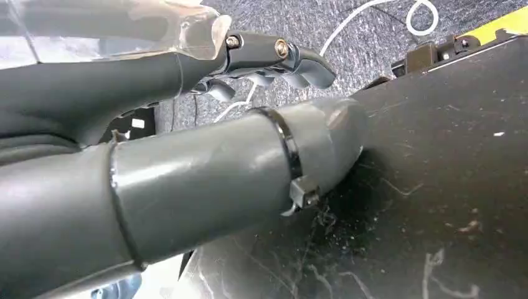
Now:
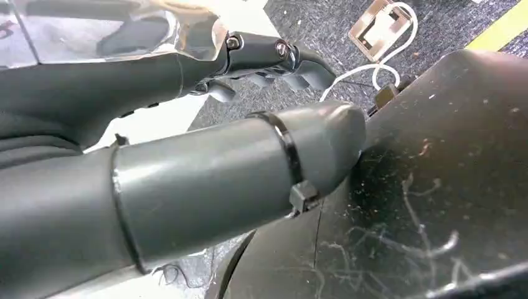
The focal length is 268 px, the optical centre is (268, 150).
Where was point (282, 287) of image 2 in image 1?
[256, 287]
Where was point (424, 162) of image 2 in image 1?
[464, 245]
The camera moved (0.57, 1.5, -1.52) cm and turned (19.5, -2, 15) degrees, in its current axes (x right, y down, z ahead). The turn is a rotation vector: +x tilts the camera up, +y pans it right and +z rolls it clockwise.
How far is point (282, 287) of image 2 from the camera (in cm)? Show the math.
Same point in image 1: (256, 287)
Lens distortion: small
Without the rotation = (256, 287) rotated by (-19.5, 2, -15) degrees = (324, 429)
Disparity in y = 429 - 287 = 142 px
Pixels from centre = 429 - 150 = 279 px
Depth = (focal length · move down - pixels from centre · move ahead) / disparity = (268 · 1.5 - 279 · (-1.52)) / 142 = (402 - (-424.08)) / 142 = 826.08 / 142 = 5.8 cm
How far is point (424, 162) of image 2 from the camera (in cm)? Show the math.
Same point in image 1: (464, 245)
Lens distortion: small
Without the rotation = (464, 245) rotated by (-19.5, 2, -15) degrees = (549, 298)
Disparity in y = 298 - 162 = 136 px
Pixels from centre = 298 - 150 = 148 px
Depth = (focal length · move down - pixels from centre · move ahead) / disparity = (268 · 1.5 - 148 · (-1.52)) / 136 = (402 - (-224.96)) / 136 = 626.96 / 136 = 4.6 cm
